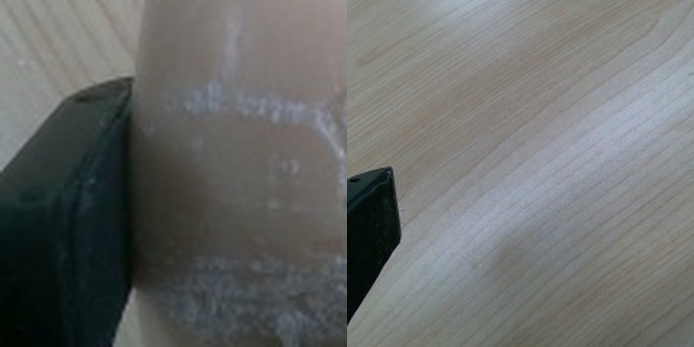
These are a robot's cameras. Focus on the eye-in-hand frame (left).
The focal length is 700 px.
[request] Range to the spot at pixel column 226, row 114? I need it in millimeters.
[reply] around 77 millimeters
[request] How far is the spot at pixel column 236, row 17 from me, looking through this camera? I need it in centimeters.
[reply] around 7.5 centimeters
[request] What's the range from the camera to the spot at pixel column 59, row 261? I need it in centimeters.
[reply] around 7.3 centimeters
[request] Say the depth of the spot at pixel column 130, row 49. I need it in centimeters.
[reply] around 16.9 centimeters
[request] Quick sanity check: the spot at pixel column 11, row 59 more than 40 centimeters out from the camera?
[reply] no
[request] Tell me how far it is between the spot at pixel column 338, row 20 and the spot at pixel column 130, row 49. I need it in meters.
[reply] around 0.103 meters
